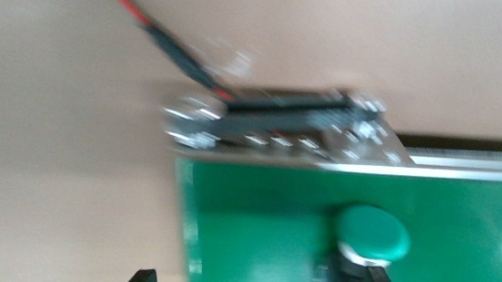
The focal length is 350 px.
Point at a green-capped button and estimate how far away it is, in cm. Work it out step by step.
Position in the image: (370, 233)
Endpoints: (336, 233), (407, 233)
Apparent size = 407 - 336 = 71 px
Actual size ≈ 4.1 cm
Depth = focal length · actual size / apparent size = 350 · 4.1 / 71 = 20.2 cm
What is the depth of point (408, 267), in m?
0.23
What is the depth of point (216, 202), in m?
0.20
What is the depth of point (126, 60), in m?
0.23
